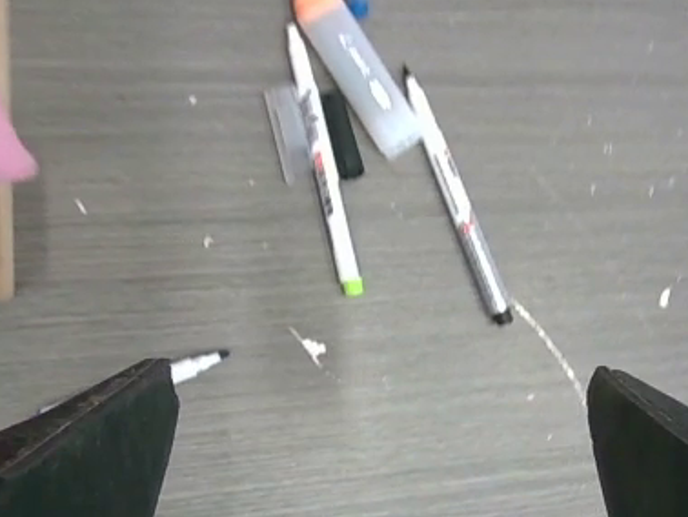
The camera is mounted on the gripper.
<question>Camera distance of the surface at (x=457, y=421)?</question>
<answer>0.348 m or so.</answer>
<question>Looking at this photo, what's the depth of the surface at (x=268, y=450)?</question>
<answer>The camera is 0.332 m from the surface at (x=268, y=450).</answer>
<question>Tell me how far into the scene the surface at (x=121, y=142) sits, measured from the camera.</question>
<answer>Depth: 0.329 m.</answer>
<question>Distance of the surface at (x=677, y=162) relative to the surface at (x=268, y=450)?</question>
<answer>It's about 0.261 m.</answer>
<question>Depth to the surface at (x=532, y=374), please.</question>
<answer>Roughly 0.355 m.</answer>
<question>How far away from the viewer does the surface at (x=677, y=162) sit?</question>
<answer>Estimated at 0.375 m.</answer>
